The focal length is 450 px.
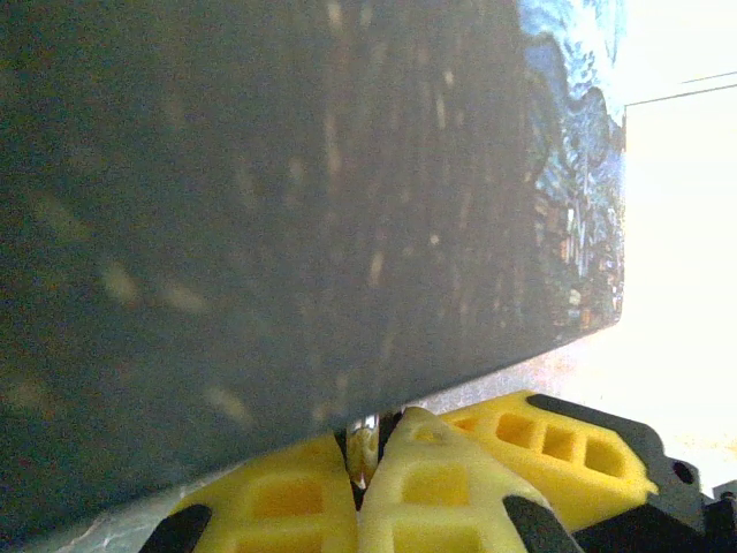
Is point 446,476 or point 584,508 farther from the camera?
point 584,508

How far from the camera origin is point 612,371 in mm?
645

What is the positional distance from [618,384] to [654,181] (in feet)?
0.999

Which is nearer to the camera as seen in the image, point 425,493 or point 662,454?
point 425,493

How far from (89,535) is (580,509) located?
0.388 feet

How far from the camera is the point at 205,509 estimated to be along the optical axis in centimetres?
6.2

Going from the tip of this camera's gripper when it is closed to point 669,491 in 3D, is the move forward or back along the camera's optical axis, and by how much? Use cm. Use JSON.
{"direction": "forward", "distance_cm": 2.8}

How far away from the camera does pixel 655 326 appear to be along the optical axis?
0.627 m

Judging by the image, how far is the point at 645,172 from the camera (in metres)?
0.678

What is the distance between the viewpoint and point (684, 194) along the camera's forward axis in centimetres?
64.2

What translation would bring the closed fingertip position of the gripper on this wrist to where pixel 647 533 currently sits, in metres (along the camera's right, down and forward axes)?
(0.076, 0.035, 0.029)

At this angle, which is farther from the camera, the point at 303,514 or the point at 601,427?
the point at 601,427

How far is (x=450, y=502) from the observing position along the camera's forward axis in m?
0.070

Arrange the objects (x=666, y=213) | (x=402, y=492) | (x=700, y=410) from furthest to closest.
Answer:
(x=666, y=213) > (x=700, y=410) > (x=402, y=492)

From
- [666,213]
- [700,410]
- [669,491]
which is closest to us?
[669,491]

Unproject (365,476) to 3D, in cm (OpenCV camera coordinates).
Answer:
(0.0, 3.1, 7.1)

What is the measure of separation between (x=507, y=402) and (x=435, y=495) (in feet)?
0.255

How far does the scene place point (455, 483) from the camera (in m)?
0.069

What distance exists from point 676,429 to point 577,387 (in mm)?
241

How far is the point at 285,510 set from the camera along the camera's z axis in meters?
0.070

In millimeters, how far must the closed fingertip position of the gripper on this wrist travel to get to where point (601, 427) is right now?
80

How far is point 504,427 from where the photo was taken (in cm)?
13.7

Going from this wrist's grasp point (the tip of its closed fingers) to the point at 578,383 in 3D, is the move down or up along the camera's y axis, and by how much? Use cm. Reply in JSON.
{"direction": "down", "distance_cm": 7.6}

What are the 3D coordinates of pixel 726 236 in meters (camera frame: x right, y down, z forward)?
(0.489, -0.055, 0.603)

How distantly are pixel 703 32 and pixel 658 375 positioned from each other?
44.3 centimetres

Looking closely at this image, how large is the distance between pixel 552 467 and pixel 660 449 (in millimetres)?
37

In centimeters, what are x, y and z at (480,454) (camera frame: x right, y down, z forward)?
(2.0, 3.0, 7.6)
